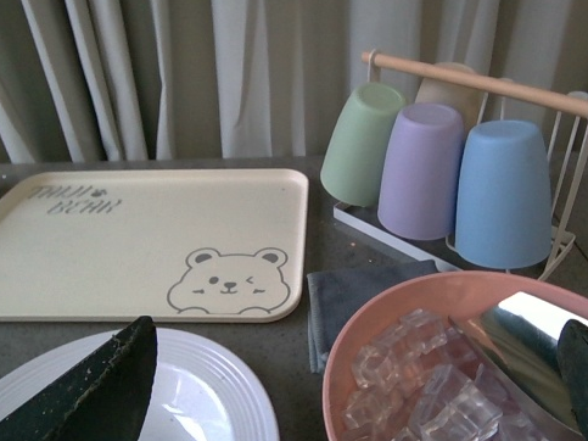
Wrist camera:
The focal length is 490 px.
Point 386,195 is 8 centimetres above the tabletop.
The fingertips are 23 centimetres off the tabletop.
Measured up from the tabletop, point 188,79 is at 11 centimetres.
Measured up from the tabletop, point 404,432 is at 6 centimetres.
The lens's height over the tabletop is 31 centimetres.
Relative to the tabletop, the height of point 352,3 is 20 centimetres.
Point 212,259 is 0 centimetres above the tabletop.
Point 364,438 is 7 centimetres above the tabletop.
